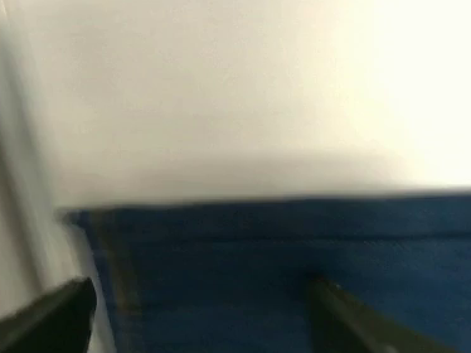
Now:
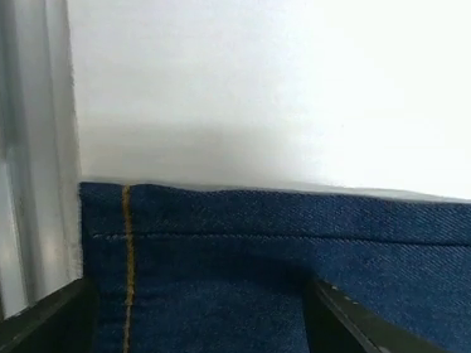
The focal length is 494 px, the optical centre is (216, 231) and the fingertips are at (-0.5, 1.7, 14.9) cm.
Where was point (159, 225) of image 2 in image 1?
[152, 238]
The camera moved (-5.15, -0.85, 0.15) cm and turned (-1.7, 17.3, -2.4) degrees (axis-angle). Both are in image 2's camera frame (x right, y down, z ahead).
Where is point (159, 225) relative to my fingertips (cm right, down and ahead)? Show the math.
Same point in image 1: (152, 238)
Lens distortion: small
Without the rotation = (152, 238) rotated by (1.7, -17.3, 2.4) degrees = (-11, 217)
Shift in x = -11 − 159 = -170 px
Pixels from centre = -11 − 216 = -227 px
Depth = (focal length × move right − pixels from centre × move ahead) ÷ shift = (494 × (-5.15) − (-227) × 0.15) ÷ (-170) = (-2544.1 − (-34.05)) ÷ (-170) = -2510.05 ÷ (-170) = 14.8 cm
Right of the camera = (x − centre x) × depth ÷ focal length = (159 − 216) × 14.8 ÷ 494 = -1.7 cm
Down from the camera = (y − centre y) × depth ÷ focal length = (225 − 231) × 14.8 ÷ 494 = -0.2 cm
Offset = (right, down, depth) − fingertips = (-1.7, -0.2, 14.8) − (-0.5, 1.7, 14.9) = (-1.2, -1.9, -0.1) cm
If I closed now, would that point be between the fingertips? maybe
